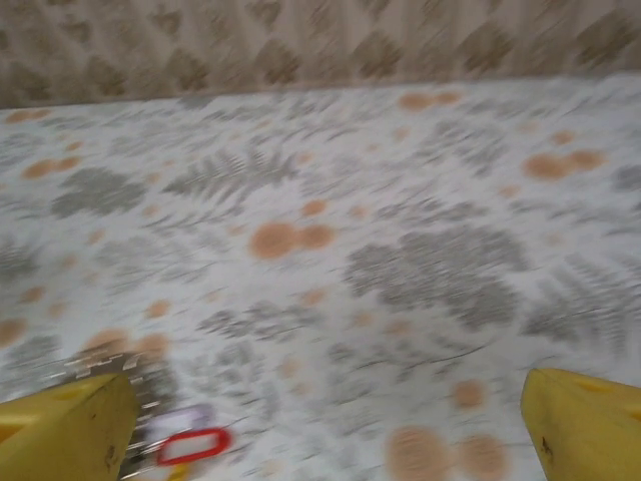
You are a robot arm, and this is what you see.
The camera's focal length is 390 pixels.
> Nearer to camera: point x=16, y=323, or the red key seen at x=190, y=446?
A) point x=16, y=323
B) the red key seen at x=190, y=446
B)
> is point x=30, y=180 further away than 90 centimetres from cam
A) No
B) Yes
A)
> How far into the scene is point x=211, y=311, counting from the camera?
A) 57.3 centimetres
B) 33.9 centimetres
B)
